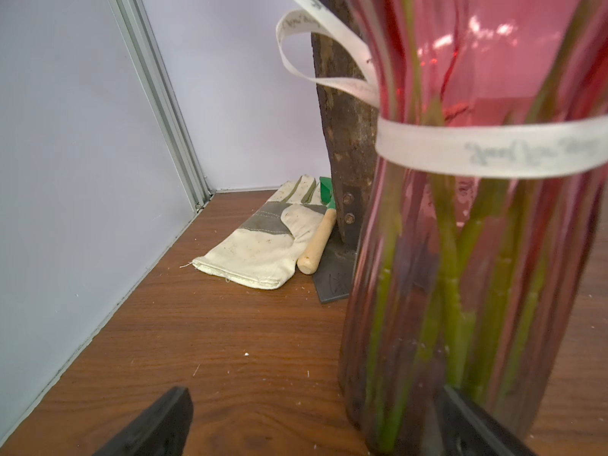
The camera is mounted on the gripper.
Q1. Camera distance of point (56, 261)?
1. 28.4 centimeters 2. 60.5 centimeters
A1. 1

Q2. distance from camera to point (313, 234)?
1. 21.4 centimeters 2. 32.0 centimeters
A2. 2

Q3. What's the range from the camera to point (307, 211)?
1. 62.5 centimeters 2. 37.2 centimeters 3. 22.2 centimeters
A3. 2

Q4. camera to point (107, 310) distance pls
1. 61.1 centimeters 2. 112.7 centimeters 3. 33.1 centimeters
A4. 3

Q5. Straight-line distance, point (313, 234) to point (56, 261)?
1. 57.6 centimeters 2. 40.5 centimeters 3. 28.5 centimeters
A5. 3

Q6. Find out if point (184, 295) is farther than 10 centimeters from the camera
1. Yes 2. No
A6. 1

